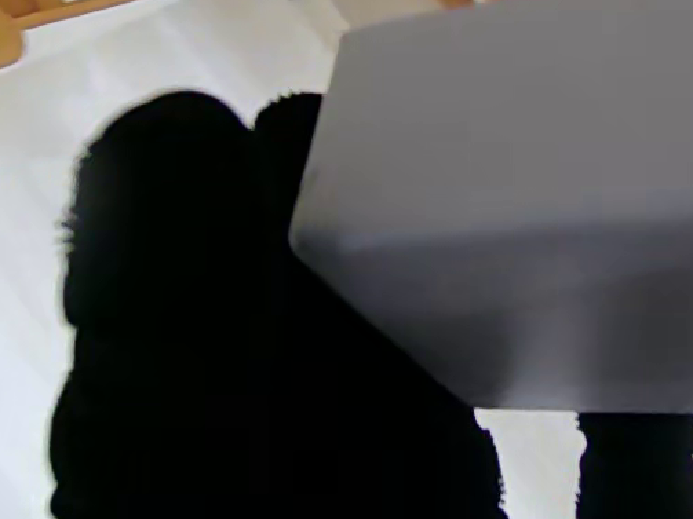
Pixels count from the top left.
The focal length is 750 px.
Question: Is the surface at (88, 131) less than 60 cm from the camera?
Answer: yes

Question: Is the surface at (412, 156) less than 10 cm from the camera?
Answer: yes

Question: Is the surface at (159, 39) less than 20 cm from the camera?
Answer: no

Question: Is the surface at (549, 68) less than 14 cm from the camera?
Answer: yes

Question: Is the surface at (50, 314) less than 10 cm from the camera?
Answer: no

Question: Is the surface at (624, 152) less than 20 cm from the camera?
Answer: yes

